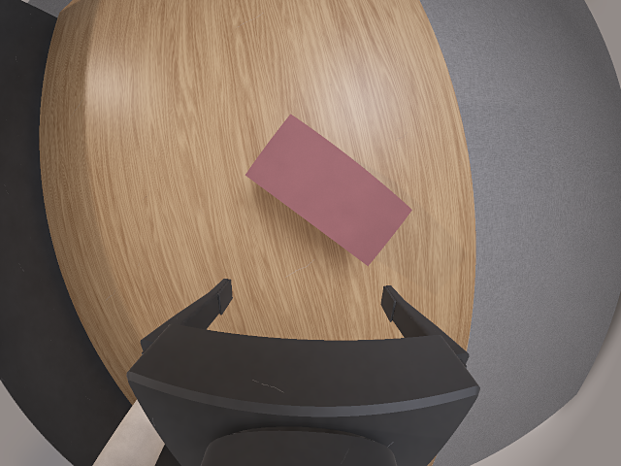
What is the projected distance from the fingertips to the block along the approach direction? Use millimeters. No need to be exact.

53

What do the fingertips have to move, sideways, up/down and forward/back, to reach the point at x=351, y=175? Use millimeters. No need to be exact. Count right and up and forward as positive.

(34, 73, 53)

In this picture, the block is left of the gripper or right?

right

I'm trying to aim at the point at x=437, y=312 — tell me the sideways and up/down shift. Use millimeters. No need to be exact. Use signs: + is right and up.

(166, -89)

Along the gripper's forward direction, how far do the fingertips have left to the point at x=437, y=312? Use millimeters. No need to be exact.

111

